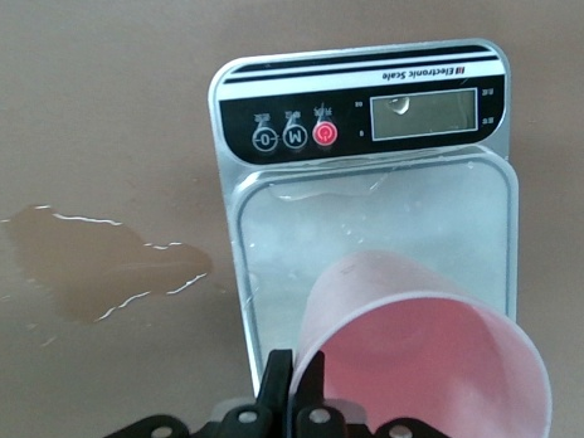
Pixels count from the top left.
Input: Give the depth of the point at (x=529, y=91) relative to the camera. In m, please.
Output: Roughly 0.26 m.
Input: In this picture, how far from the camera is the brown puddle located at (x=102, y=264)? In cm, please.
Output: Roughly 28 cm.
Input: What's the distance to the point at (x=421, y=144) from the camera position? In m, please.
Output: Roughly 0.24 m.
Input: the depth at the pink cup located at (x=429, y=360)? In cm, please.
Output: Roughly 21 cm.
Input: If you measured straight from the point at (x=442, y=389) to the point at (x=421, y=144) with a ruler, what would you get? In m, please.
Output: Roughly 0.11 m.
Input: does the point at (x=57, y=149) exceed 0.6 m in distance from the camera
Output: No.
